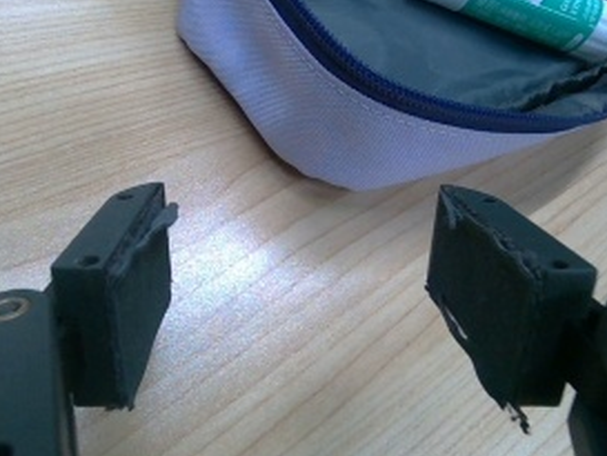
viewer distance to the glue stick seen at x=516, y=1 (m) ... 0.211
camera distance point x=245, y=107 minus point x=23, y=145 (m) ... 0.026
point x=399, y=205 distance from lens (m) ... 0.166
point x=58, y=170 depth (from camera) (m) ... 0.128
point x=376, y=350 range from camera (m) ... 0.137
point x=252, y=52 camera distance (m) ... 0.142
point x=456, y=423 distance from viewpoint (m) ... 0.134
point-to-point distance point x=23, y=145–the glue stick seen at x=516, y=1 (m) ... 0.201
